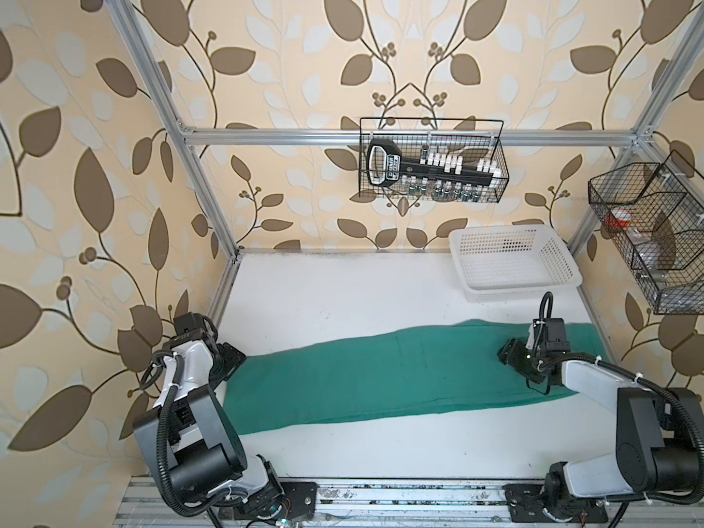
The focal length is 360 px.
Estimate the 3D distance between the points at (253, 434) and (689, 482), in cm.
81.3
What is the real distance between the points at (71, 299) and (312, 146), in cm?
64.7
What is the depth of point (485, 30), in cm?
76.7
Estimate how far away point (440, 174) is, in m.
0.847
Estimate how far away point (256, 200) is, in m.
1.110
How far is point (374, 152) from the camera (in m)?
0.835
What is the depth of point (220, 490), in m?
0.484
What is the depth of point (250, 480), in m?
0.578
